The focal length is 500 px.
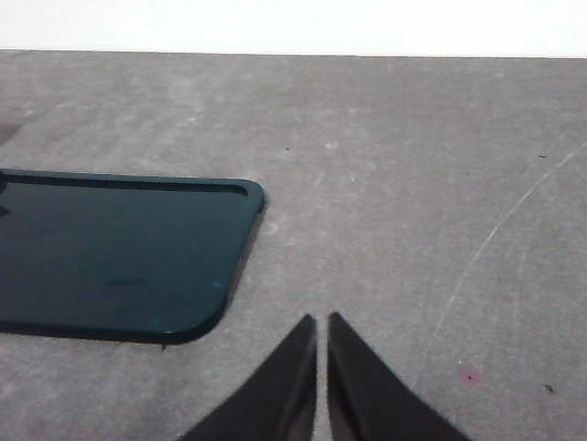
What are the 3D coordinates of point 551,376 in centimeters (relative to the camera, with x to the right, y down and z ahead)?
(12.7, 7.7, 24.5)

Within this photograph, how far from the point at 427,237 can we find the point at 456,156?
4.99 inches

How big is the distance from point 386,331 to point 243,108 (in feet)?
1.12

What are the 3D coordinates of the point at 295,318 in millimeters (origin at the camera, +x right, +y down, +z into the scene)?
(1, 55, 285)

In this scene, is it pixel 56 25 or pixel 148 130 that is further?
pixel 56 25

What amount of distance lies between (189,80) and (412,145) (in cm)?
30.7

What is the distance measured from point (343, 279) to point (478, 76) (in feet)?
1.34

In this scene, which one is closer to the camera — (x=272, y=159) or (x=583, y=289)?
(x=583, y=289)

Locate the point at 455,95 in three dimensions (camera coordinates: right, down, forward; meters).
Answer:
(0.182, -0.140, 0.554)

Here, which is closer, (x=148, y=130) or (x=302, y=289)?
(x=302, y=289)

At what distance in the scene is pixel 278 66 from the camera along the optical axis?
65.8 cm

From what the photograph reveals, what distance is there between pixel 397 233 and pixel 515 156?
6.35 inches

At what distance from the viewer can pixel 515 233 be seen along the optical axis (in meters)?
0.34

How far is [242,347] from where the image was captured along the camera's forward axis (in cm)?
27.0

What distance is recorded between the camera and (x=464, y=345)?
263 mm

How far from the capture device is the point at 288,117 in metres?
0.52

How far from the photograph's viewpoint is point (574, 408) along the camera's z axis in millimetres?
230

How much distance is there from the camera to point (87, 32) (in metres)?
0.73

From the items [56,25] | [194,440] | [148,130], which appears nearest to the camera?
[194,440]

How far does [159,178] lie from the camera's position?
0.42 metres

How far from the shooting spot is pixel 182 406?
0.24m

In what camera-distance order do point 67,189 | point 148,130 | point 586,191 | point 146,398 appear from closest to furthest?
point 146,398 → point 586,191 → point 67,189 → point 148,130

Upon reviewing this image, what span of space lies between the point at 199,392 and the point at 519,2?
0.61 metres
